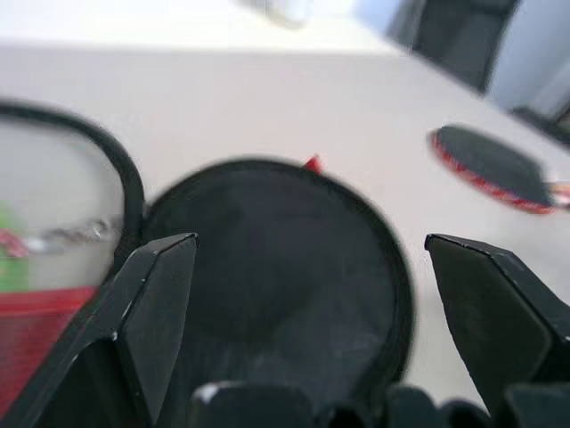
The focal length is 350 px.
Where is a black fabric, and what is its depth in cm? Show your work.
Location: (464, 151)
Edges: (437, 133), (546, 189)
Size in the image = √((546 - 437)² + (189 - 133)²) = 123 px
Actual size ≈ 15.4 cm
Depth = focal length × actual size / size in the image = 350 × 15.4 / 123 = 43.8 cm
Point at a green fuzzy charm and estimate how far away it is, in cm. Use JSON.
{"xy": [12, 267], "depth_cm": 18.4}
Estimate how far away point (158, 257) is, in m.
0.075
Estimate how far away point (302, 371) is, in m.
0.178
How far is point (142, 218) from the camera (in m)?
0.210
